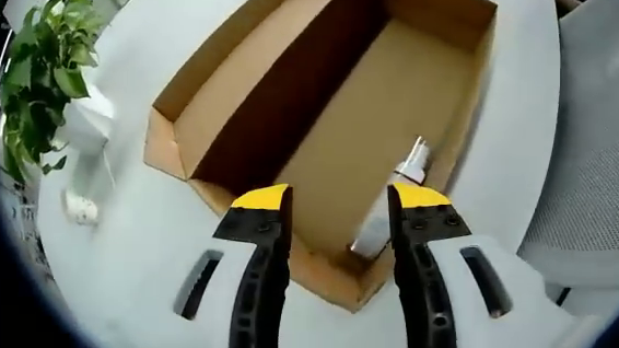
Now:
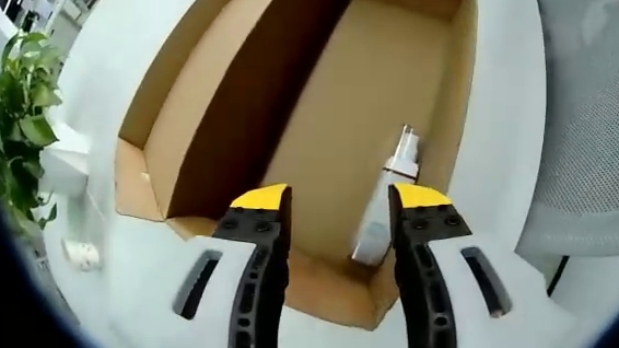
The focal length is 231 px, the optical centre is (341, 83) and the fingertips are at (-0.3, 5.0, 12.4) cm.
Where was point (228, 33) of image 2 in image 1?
[275, 35]
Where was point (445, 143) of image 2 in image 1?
[452, 156]
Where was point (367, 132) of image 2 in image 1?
[385, 138]
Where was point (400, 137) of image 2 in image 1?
[414, 146]
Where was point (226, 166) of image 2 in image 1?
[254, 148]
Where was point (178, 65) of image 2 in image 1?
[223, 54]
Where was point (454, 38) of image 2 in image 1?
[473, 67]
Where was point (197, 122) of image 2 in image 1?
[234, 108]
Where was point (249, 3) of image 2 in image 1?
[297, 12]
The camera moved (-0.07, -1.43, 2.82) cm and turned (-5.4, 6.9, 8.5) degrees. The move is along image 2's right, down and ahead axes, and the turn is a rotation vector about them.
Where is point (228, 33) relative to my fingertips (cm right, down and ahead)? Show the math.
Match in image 1: (275, 35)
Lens distortion: too large to triangulate
Estimated depth ≈ 18.6 cm
Right of the camera ≈ -10.2 cm
Down from the camera ≈ -4.5 cm
Offset = (right, down, depth) - fingertips = (-10.2, -4.5, 18.6) - (-0.3, 5.0, 12.4) = (-9.9, -9.5, 6.2) cm
Is that point where the fingertips would close? no
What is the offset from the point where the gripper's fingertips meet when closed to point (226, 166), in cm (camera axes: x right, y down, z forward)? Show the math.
Match in image 1: (254, 148)
Lens distortion: too large to triangulate
Estimated depth ≈ 16.1 cm
Right of the camera ≈ -9.2 cm
Down from the camera ≈ 6.7 cm
Offset = (right, down, depth) - fingertips = (-9.2, 6.7, 16.1) - (-0.3, 5.0, 12.4) = (-8.9, 1.7, 3.7) cm
Is that point where the fingertips would close? no
